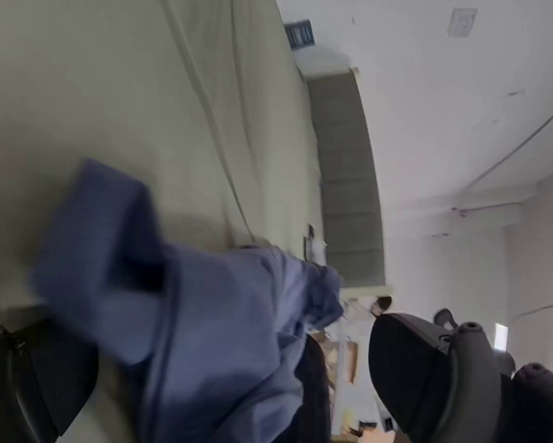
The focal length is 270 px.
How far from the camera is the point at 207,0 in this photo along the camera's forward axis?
202mm

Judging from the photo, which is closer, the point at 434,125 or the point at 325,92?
the point at 325,92

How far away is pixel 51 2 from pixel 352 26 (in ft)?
4.72

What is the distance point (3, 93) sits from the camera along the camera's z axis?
1.84 inches

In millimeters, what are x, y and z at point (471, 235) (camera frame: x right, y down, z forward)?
(3172, 309, 3759)

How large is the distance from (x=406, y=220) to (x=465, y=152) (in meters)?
1.72

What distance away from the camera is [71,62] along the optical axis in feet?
0.24

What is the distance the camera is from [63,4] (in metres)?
0.06

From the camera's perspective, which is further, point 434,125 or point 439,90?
point 434,125

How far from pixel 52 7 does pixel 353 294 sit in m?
1.23

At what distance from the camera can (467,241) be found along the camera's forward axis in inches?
148.19

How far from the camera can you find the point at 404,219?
4118 mm

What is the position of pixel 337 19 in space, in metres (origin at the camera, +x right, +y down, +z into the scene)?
(0.332, -0.947, 1.052)

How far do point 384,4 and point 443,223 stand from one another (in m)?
3.84

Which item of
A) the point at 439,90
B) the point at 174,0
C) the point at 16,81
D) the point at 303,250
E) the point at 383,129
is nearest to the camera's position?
the point at 16,81

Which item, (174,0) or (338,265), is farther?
(338,265)

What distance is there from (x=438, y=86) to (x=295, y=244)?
1.72 metres

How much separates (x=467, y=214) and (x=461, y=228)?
271mm

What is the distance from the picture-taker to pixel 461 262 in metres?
3.73

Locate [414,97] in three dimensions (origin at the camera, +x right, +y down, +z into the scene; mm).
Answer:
(1024, -844, 1684)

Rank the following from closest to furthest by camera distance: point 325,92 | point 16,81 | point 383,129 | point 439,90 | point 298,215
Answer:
1. point 16,81
2. point 298,215
3. point 325,92
4. point 439,90
5. point 383,129

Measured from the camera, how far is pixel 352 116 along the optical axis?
1288mm

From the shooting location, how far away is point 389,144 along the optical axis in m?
2.36
